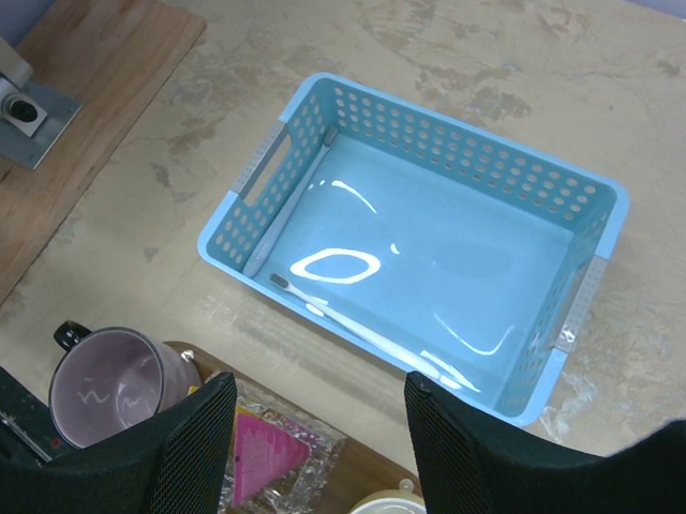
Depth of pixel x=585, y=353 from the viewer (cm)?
Roughly 40.9 centimetres

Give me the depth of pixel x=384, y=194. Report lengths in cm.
Roughly 48.0 centimetres

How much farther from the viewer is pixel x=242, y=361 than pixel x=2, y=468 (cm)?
Roughly 39.6 centimetres

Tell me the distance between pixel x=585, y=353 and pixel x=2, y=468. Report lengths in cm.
Roughly 44.5 centimetres

